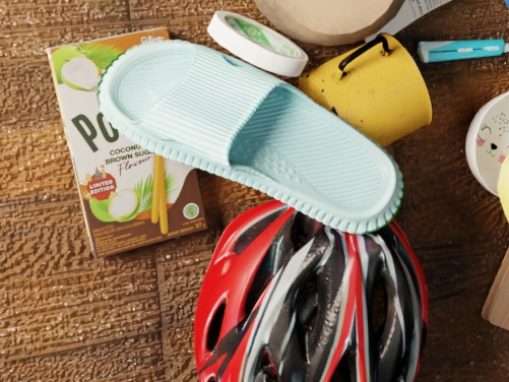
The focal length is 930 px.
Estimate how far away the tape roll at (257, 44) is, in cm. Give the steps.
Opposite edges: (210, 20), (305, 68)
True size ~ 9.6 cm
Apparent size = sqrt((305 - 210)**2 + (68 - 20)**2) = 106 px
Distance = focal length * true size / apparent size = 930 * 9.6 / 106 = 84.2 cm
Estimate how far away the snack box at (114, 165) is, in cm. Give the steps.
Opposite edges: (103, 37), (146, 246)
True size ~ 18.9 cm
Apparent size = sqrt((146 - 103)**2 + (246 - 37)**2) = 213 px
Distance = focal length * true size / apparent size = 930 * 18.9 / 213 = 82.5 cm
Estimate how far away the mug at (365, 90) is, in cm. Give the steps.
Opposite edges: (311, 98), (407, 50)
True size ~ 10.1 cm
Apparent size = sqrt((407 - 311)**2 + (98 - 50)**2) = 107 px
Distance = focal length * true size / apparent size = 930 * 10.1 / 107 = 87.8 cm
